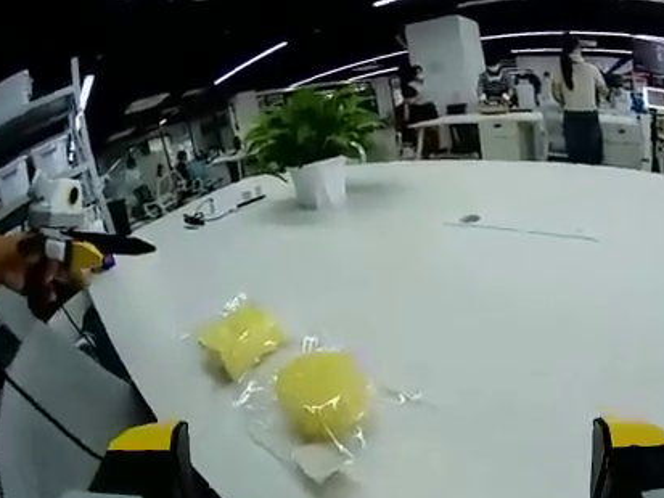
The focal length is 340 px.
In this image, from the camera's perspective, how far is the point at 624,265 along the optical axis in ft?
1.11

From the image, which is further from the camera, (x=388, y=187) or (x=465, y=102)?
(x=465, y=102)

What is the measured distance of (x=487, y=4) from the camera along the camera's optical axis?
12.685ft

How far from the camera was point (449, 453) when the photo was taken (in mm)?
206

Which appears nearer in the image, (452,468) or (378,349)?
(452,468)

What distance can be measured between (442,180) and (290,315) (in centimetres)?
67.5

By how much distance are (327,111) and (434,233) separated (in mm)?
450

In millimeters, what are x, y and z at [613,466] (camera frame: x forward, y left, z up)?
(49, -69, -55)

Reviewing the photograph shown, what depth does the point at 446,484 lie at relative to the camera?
0.18 m

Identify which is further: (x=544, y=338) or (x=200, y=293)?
(x=200, y=293)

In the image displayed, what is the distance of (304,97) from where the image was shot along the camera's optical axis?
0.81m

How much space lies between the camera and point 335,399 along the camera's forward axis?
24.3cm

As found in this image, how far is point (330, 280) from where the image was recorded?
521mm

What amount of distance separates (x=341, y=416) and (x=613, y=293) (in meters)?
0.34

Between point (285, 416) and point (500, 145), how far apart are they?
3.20 m

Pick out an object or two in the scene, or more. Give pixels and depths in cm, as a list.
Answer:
- flat block (241, 334): 37.1 cm

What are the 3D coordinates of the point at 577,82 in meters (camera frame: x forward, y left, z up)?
(1.812, -1.742, 1.315)

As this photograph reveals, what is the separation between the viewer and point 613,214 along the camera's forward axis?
0.48 meters
